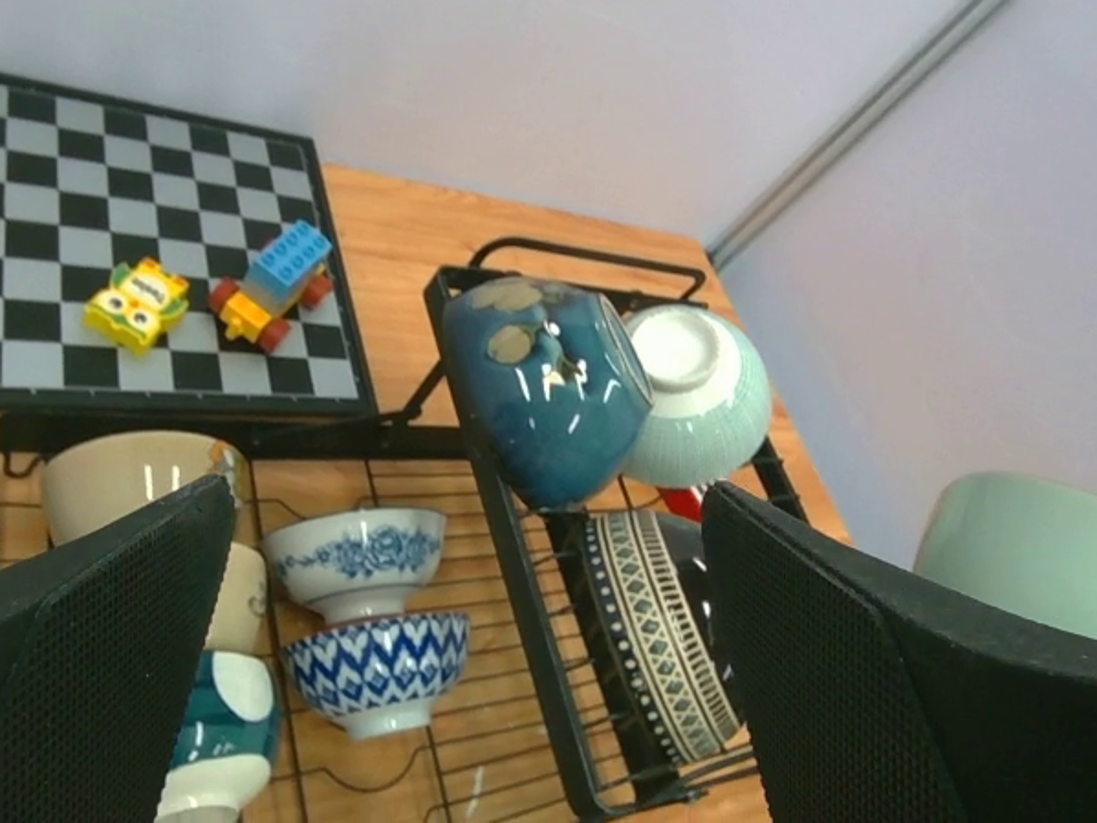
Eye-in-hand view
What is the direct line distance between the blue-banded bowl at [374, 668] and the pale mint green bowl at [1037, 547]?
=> ~310 mm
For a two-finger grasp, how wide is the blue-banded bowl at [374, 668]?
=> ~95 mm
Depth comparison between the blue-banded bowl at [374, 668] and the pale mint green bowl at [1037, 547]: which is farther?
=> the blue-banded bowl
